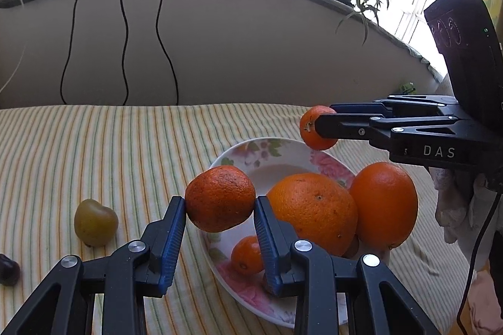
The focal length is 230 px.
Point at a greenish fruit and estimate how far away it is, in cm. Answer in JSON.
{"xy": [96, 222], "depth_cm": 12.9}
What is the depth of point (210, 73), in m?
0.443
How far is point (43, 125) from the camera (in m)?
0.201
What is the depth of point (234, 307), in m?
0.128
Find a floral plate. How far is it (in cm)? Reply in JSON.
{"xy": [264, 301], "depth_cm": 11.3}
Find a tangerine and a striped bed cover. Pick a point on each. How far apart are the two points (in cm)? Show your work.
Tangerine: at (221, 198), depth ~ 10.6 cm
Striped bed cover: at (37, 164), depth ~ 16.6 cm
Difference across the image ~ 17.3 cm
Depth difference = 16.6 - 10.6 = 6.0 cm
Total distance = sqrt(difference across the image**2 + depth difference**2) = sqrt(17.3**2 + 6.0**2) = 18.3 cm
